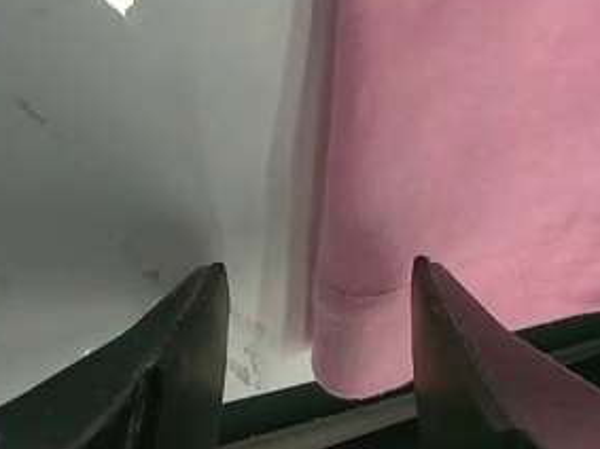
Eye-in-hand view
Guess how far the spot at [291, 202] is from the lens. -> The spot at [291, 202] sits about 15.4 centimeters away.
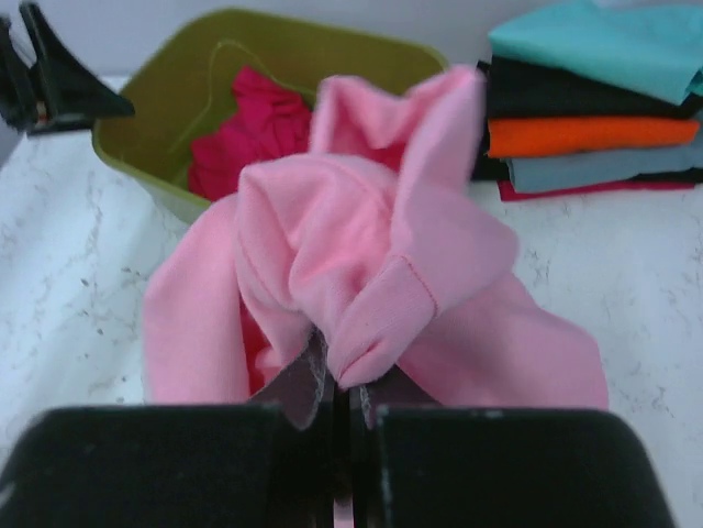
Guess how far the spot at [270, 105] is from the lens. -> The spot at [270, 105] sits about 60.9 centimeters away.
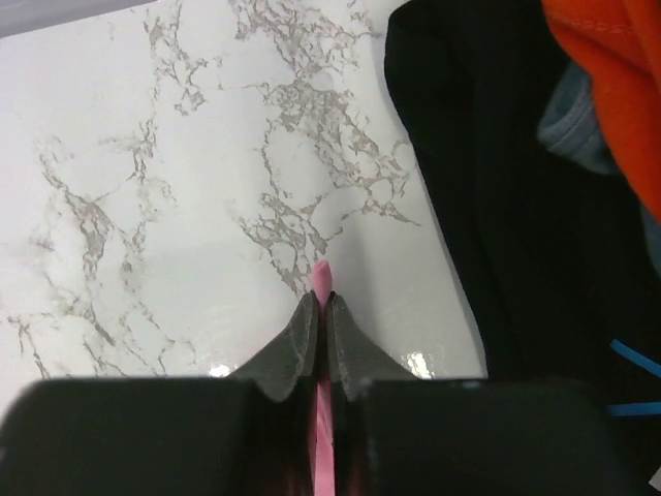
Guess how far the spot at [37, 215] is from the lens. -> The spot at [37, 215] sits about 16.1 centimeters away.
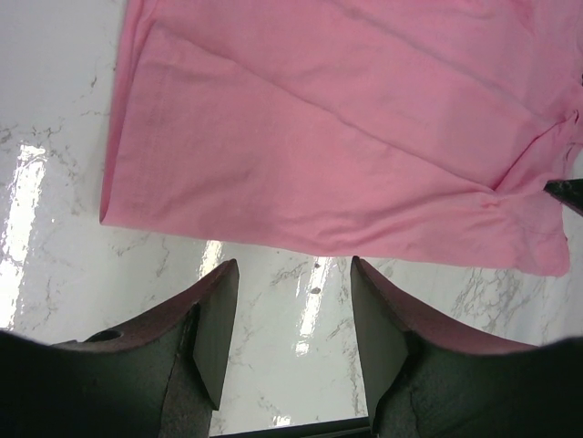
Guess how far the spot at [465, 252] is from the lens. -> The spot at [465, 252] sits about 44.4 centimeters away.
